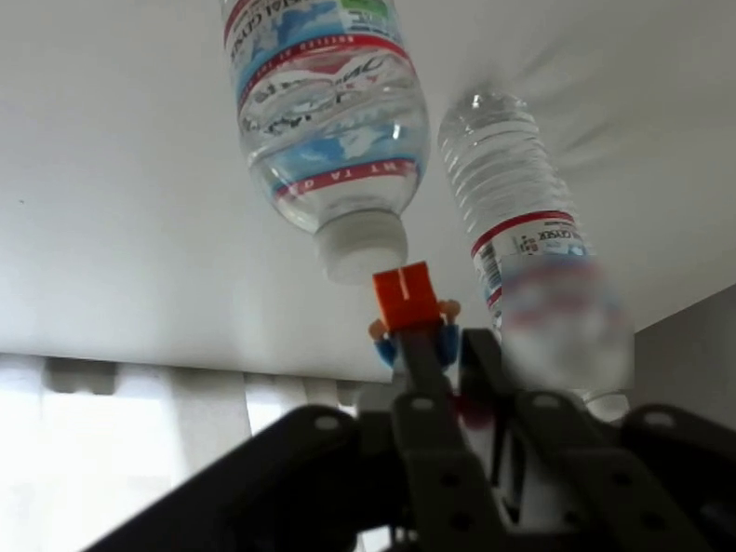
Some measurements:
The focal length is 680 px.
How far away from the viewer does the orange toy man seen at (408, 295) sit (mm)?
180

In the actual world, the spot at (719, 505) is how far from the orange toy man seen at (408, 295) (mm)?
88

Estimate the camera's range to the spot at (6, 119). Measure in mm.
384

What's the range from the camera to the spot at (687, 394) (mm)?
1095

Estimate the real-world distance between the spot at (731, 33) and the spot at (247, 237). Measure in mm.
356

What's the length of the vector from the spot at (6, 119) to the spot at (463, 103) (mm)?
275

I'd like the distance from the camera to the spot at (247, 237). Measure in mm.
541

